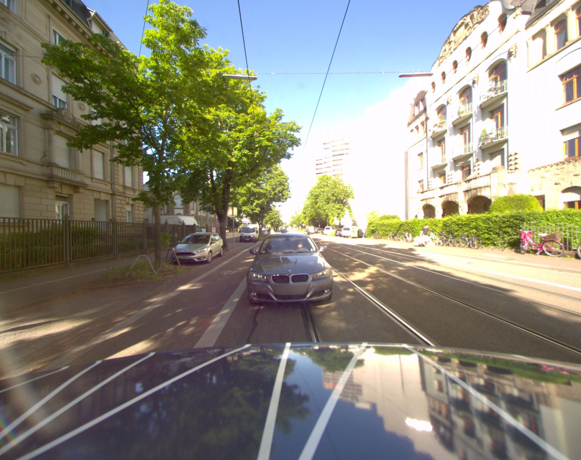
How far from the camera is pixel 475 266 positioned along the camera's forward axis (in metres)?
9.16

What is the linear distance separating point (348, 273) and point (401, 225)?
16.5 meters

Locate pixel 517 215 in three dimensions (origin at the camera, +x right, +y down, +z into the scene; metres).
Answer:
(11.23, -0.72, 11.29)

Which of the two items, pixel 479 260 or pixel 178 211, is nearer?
pixel 479 260

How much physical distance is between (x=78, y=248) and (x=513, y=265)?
695 inches

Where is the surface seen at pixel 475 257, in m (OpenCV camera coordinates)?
(9.05, 1.34, 11.14)

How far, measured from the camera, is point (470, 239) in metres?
14.0

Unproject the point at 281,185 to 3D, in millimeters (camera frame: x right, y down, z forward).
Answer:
(-1613, -8669, 43686)

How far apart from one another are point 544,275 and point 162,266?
44.2 feet

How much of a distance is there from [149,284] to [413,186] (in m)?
32.1

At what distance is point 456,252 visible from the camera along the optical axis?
520 inches

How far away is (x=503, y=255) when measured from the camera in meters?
11.5

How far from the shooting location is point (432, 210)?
25.7m

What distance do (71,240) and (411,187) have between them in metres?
33.9

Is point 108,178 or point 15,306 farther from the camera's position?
point 108,178

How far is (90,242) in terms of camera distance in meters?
10.7

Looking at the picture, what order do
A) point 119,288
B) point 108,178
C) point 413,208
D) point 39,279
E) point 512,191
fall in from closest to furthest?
point 119,288
point 39,279
point 512,191
point 108,178
point 413,208

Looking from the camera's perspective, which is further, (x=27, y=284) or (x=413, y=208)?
(x=413, y=208)

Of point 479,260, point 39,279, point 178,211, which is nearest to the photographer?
point 39,279

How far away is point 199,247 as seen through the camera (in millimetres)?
11039

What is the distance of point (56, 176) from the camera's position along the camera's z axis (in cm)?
1403

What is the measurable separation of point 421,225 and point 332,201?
88.3 feet

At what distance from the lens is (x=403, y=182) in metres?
36.7
